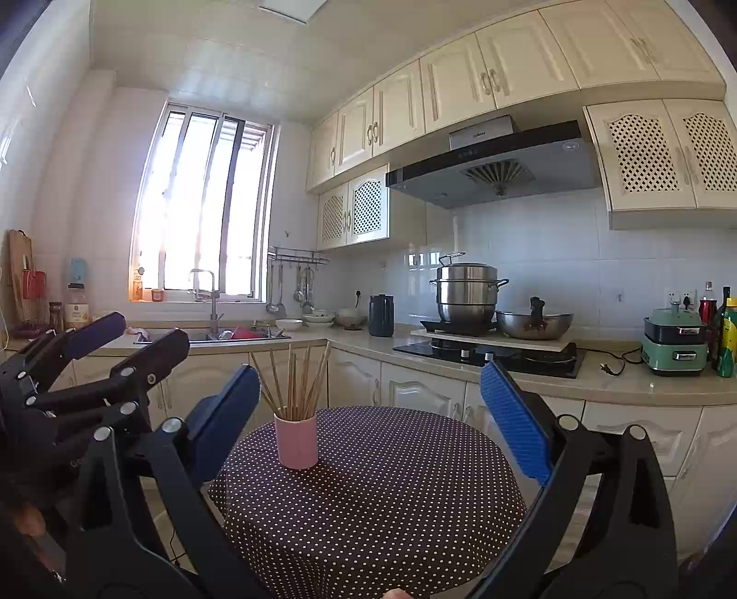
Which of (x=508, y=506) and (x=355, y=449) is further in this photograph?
(x=355, y=449)

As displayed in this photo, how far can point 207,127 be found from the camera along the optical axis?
5.182ft

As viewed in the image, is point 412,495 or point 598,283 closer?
point 412,495

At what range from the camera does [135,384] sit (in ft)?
0.285

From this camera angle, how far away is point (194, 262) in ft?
5.182

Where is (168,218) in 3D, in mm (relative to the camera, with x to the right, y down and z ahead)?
(-1273, -423, 1446)

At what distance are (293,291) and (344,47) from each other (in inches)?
63.99

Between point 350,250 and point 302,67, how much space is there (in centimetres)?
129.6

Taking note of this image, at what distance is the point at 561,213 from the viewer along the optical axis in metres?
1.098

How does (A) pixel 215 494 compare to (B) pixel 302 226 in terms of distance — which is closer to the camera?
(A) pixel 215 494

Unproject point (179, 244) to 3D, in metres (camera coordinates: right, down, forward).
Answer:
(-1.207, -0.259, 1.512)

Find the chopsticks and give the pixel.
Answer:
[295,380]

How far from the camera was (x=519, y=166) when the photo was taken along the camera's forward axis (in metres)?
0.967

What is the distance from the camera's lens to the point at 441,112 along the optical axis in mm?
1109

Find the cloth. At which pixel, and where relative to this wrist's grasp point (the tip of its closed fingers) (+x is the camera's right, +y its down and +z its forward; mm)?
(392, 484), offset (40, 316, 281)

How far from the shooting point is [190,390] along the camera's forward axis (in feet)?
3.193

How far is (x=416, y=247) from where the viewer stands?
1.792 m

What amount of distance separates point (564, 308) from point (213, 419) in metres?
1.398

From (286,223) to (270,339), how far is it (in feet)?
3.033
